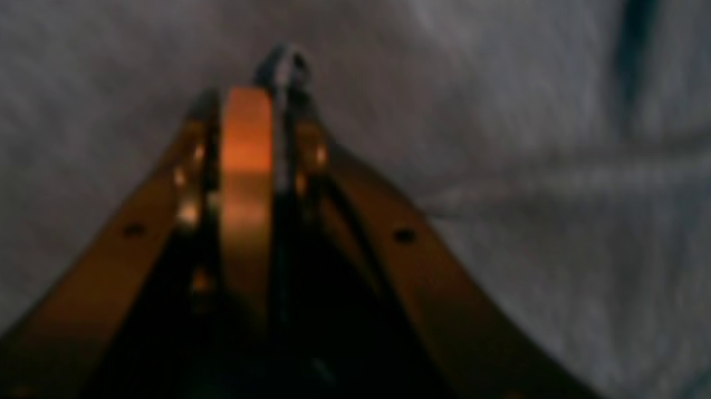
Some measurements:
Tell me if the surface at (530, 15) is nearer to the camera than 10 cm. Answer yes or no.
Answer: no
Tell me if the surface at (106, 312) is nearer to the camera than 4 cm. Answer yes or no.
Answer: no
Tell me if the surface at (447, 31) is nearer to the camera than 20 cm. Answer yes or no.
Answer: yes
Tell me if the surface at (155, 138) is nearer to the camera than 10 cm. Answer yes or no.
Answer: no
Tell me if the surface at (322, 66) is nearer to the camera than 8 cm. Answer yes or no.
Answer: no
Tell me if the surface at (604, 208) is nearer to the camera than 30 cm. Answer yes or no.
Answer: yes
